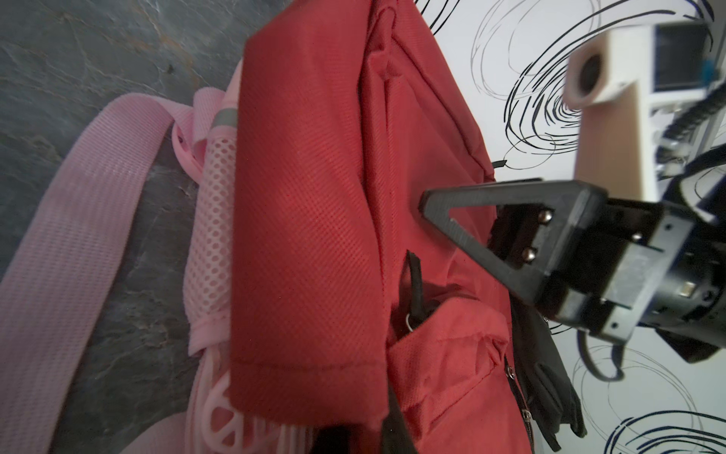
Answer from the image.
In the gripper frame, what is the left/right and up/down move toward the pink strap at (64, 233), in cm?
left: 11 cm and up: 4 cm

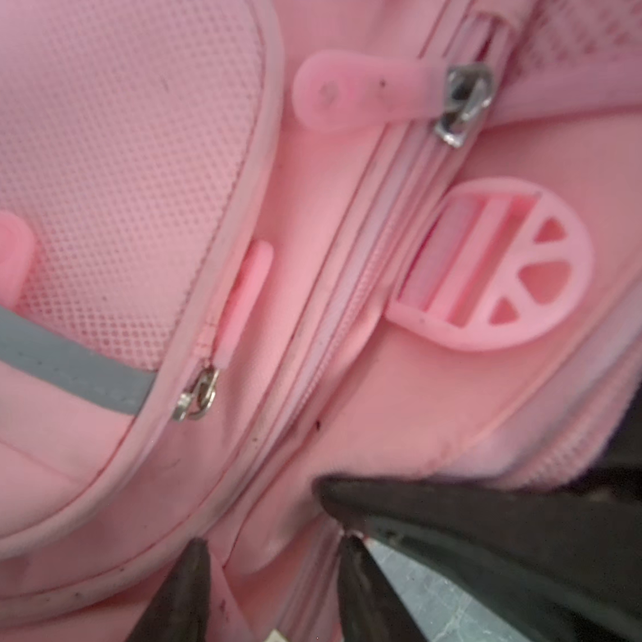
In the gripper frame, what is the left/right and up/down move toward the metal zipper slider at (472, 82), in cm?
right: 4 cm and up: 10 cm

